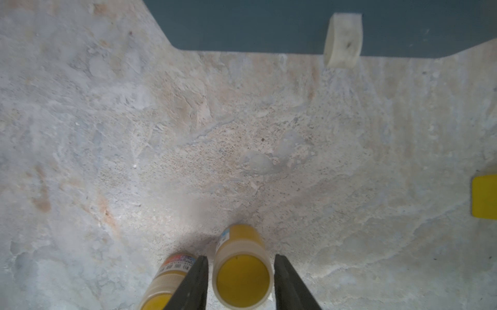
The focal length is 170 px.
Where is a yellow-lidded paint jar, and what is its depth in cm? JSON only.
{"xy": [246, 255], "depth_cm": 9.1}
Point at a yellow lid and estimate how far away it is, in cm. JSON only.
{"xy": [242, 282], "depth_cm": 9.1}
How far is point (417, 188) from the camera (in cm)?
12.8
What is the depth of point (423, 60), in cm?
12.0
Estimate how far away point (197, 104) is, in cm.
11.6
